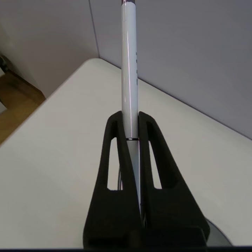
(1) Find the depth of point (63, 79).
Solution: about 0.764 m
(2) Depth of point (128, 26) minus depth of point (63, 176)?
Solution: about -0.253 m
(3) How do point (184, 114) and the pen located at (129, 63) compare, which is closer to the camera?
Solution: the pen located at (129, 63)
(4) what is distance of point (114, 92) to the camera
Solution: about 0.470 m
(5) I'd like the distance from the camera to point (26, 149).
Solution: about 0.413 m
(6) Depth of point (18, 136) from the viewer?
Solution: about 0.426 m
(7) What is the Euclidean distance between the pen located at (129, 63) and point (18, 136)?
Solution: about 0.368 m
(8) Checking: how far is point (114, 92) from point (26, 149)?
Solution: about 0.206 m
